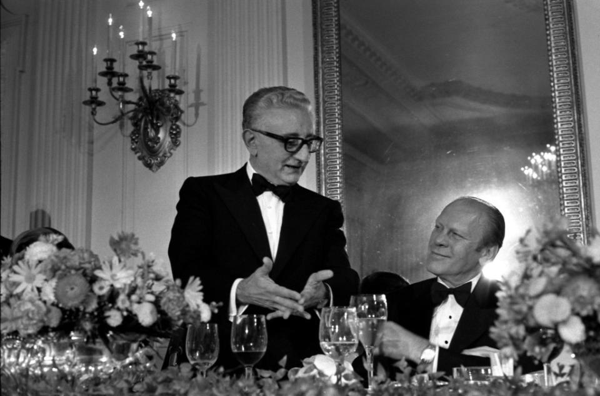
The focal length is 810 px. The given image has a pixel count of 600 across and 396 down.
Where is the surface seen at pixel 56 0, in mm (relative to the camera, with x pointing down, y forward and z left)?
(-1302, 5348, 1603)

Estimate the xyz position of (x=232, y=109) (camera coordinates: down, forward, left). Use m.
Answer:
(-0.51, 4.73, 0.39)

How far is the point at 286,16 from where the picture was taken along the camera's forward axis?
4.71m

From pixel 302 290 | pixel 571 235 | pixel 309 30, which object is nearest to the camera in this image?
pixel 302 290

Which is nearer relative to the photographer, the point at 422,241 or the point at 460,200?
the point at 460,200

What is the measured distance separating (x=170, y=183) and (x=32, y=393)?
3.25 meters

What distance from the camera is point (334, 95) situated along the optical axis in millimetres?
4434

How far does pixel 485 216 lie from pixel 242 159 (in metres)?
1.94

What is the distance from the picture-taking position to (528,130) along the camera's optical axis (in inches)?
159

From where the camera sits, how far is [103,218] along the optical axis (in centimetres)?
507

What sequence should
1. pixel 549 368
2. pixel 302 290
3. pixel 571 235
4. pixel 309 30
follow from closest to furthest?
pixel 549 368 → pixel 302 290 → pixel 571 235 → pixel 309 30

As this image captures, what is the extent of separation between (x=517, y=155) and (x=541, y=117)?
221mm

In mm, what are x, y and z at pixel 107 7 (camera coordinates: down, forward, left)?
(-1225, 5230, 1242)

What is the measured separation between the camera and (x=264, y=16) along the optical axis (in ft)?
15.5

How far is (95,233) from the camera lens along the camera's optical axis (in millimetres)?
5086

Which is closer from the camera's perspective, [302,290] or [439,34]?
[302,290]

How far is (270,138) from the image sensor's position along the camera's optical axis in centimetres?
272

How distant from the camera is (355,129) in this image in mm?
4379

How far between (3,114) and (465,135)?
10.2 ft

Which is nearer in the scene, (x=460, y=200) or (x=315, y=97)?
(x=460, y=200)

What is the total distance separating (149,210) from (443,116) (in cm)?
187

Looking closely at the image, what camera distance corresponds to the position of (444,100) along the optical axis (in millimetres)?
4230

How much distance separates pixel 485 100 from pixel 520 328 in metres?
2.97
